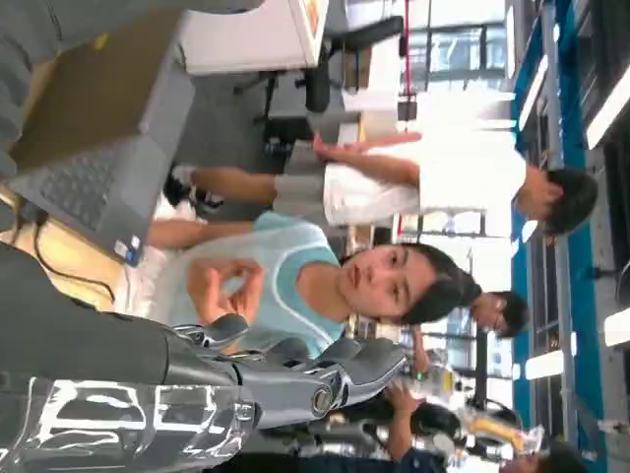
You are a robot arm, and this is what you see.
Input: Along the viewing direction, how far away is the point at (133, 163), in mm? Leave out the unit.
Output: 623
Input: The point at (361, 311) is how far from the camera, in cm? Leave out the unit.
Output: 91.0
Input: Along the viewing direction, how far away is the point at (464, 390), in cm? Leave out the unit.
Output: 182.5
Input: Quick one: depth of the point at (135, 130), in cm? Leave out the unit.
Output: 33.1
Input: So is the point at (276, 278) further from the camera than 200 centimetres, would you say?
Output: No
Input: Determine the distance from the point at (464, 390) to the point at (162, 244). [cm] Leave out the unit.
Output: 143.5
